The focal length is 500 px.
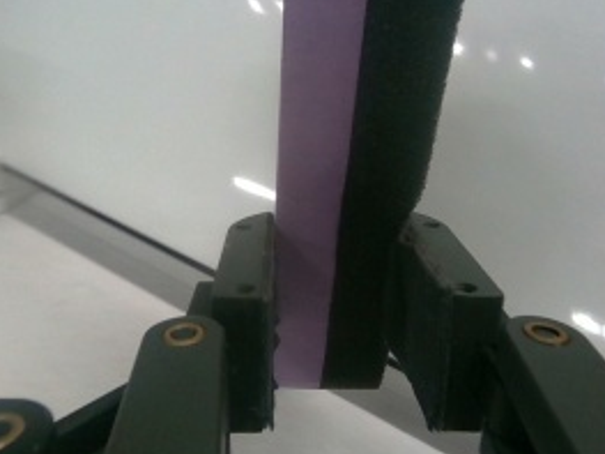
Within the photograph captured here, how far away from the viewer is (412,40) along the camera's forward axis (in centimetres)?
8.0

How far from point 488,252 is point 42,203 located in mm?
226

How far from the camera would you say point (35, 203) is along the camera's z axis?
0.869 ft

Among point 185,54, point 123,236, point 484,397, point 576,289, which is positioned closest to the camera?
point 484,397

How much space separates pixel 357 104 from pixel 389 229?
0.084ft

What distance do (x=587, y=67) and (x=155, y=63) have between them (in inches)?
6.34

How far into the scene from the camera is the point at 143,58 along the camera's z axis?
0.696ft

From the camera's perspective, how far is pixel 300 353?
0.370 feet

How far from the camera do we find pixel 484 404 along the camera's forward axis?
0.079m

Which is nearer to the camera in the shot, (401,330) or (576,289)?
(401,330)

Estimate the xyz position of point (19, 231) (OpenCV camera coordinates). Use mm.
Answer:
(-144, 2, 250)

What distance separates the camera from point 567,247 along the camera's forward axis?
0.157m

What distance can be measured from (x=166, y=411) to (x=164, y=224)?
0.160 metres

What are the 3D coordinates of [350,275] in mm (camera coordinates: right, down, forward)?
(10, 10, 104)

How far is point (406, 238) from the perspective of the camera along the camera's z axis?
0.097 meters

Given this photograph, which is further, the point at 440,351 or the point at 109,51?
the point at 109,51

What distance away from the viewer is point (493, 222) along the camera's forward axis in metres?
0.163
